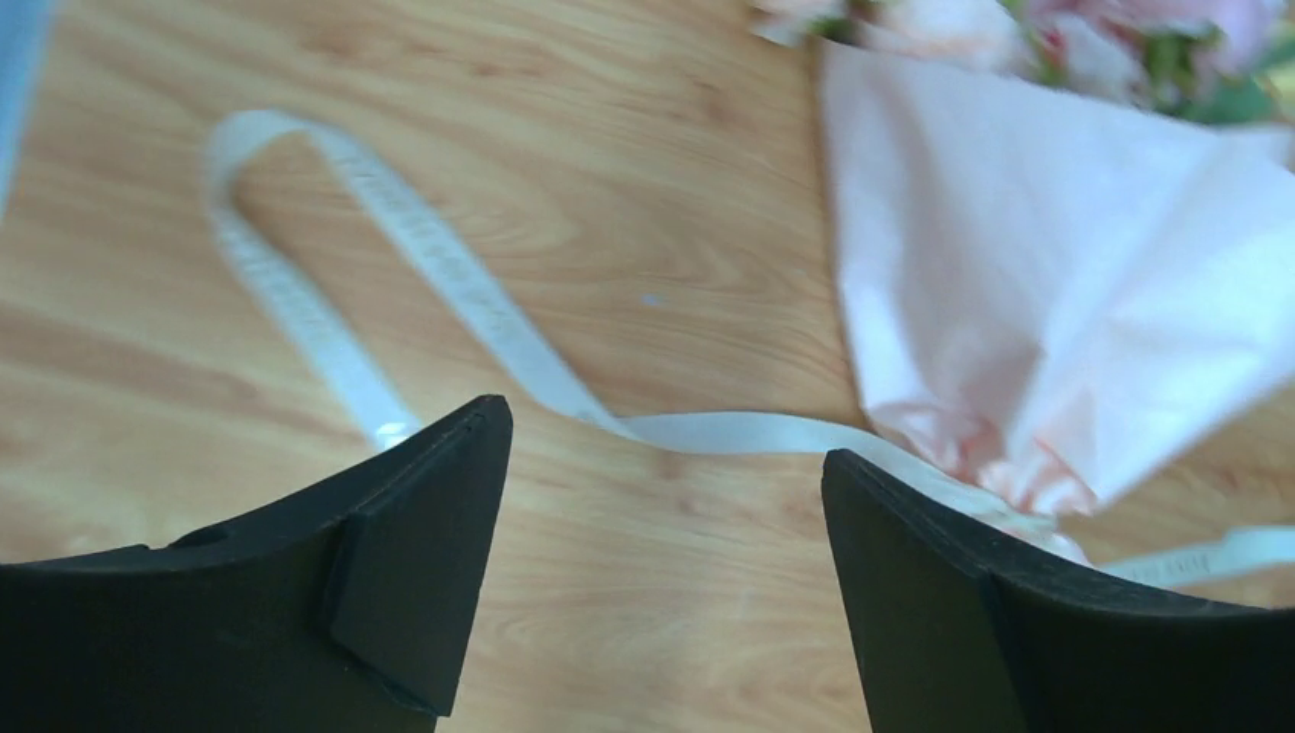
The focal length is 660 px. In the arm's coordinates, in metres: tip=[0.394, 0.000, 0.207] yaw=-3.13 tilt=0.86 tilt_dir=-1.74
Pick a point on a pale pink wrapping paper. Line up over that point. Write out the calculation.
Pale pink wrapping paper: pixel (1068, 225)
Where the gripper would land: (585, 396)
Gap right in the picture ~ 0.189 m
Gap up in the picture ~ 0.078 m
Picture right, in the arm's axes = (cos(yaw), sin(yaw)) = (cos(-3.13), sin(-3.13)) = (-1.000, -0.012)
Picture up, in the arm's axes = (-sin(yaw), cos(yaw)) = (0.012, -1.000)
Move = gap right * picture right + gap up * picture up = 0.189 * (-1.000, -0.012) + 0.078 * (0.012, -1.000) = (-0.188, -0.080) m
Target = tip + move = (0.394, 0.000) + (-0.188, -0.080) = (0.206, -0.080) m
Distance to move = sqrt((-0.188)**2 + (-0.080)**2) = 0.204 m
Lined up to begin with (within 0.02 m)? 0.204 >= 0.02, so no
